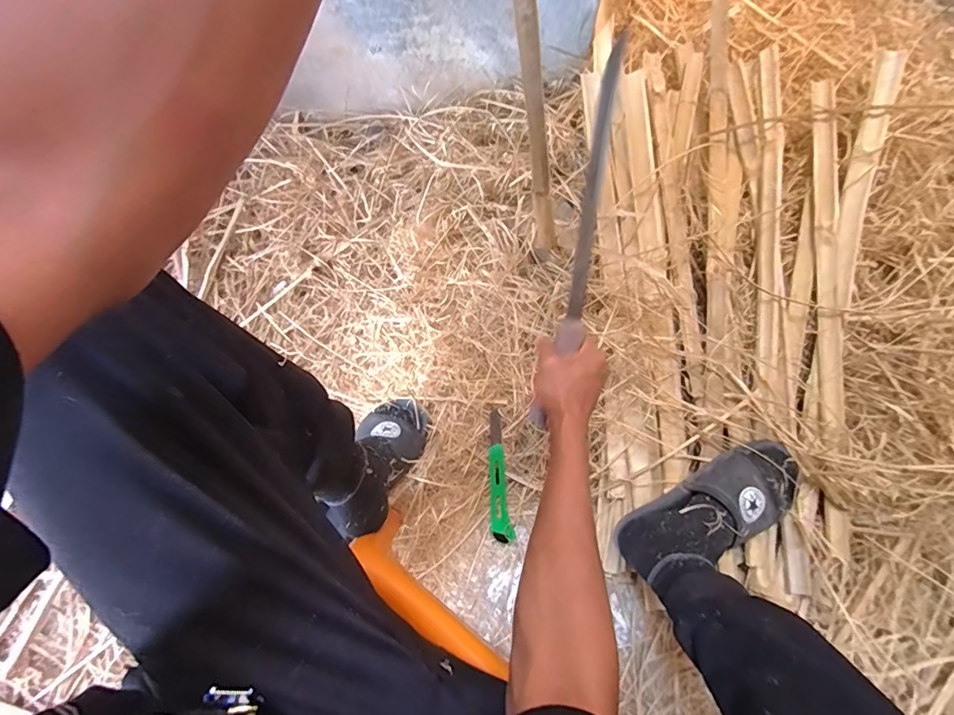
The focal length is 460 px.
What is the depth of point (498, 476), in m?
0.682
